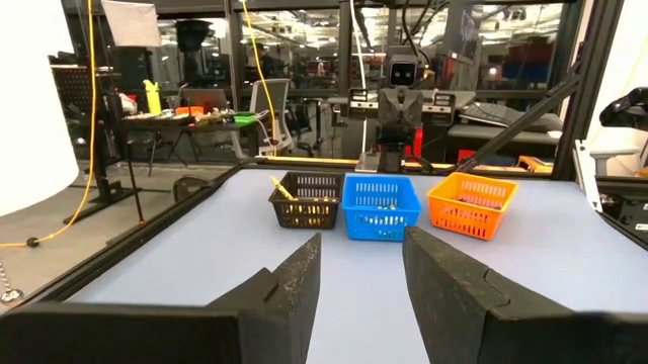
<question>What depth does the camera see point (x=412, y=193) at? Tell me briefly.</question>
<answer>Around 20.7 in.</answer>
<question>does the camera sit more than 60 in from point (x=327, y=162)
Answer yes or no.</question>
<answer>No</answer>
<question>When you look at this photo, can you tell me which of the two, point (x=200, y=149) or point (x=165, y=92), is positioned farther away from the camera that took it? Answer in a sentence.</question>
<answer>Point (x=200, y=149) is the farther one.</answer>
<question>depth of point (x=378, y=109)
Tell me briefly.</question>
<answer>Roughly 22.2 in.</answer>
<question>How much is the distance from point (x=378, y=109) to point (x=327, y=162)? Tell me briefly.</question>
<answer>11.9 in</answer>
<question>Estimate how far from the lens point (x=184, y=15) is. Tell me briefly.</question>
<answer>Looks like 134.6 in.</answer>
